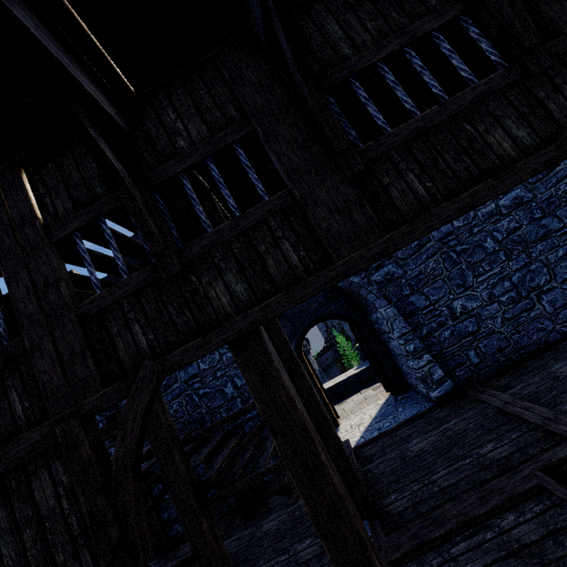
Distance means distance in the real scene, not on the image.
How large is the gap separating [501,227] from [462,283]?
65.4 inches

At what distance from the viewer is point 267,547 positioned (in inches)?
184

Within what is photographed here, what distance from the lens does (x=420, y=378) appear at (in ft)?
20.4

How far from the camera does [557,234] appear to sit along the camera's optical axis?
650 cm

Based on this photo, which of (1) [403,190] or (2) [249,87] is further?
(2) [249,87]

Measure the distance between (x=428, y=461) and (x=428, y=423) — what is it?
123 centimetres

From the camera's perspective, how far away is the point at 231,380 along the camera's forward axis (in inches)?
269

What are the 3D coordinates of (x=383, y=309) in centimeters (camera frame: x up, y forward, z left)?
(-60, 651, -229)

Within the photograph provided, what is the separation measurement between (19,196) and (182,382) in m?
5.15

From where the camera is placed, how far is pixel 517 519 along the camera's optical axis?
2.99 m

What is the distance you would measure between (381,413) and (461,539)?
4241mm

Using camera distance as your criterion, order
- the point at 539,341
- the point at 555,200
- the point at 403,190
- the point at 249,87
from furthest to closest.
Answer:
the point at 555,200 → the point at 539,341 → the point at 249,87 → the point at 403,190

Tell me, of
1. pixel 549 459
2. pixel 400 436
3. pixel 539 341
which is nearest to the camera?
pixel 549 459

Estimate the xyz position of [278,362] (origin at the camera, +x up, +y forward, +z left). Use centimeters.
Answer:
(-77, 277, 5)

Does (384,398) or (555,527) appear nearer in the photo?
(555,527)

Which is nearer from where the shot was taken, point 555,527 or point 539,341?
point 555,527

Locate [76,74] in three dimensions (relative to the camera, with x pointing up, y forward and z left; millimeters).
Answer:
(1746, 2373, 1732)

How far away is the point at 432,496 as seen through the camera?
387 cm

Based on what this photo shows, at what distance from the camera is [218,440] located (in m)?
5.80

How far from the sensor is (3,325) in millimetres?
2945

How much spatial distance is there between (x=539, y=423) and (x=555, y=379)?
1372mm

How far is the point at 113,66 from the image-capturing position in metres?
2.78

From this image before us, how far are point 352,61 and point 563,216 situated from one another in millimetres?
6816
